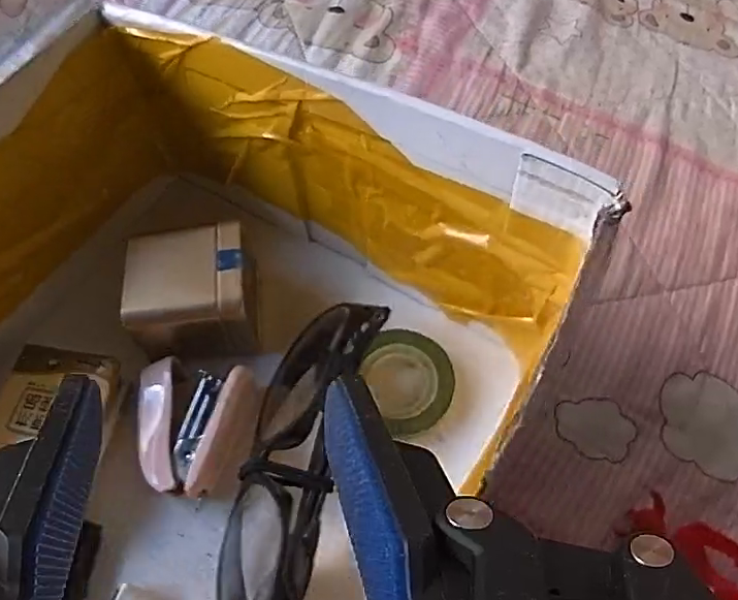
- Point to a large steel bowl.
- Not in view
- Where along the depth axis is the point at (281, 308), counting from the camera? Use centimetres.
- Around 29.5 centimetres
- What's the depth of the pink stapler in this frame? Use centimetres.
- Around 24.7 centimetres
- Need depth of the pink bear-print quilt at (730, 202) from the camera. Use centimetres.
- Around 31.5 centimetres
